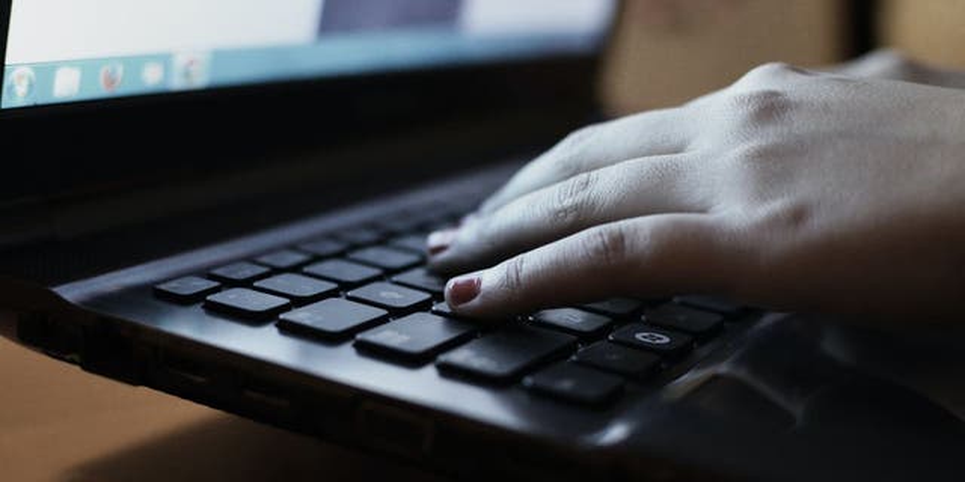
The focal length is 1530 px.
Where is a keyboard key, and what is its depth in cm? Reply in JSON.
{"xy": [505, 353], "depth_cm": 30.2}
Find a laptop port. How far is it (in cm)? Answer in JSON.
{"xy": [395, 430], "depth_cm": 28.2}
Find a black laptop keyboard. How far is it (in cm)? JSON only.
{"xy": [425, 330], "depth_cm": 31.1}
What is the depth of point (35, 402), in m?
0.363
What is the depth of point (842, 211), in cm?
31.2
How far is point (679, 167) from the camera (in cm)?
34.3
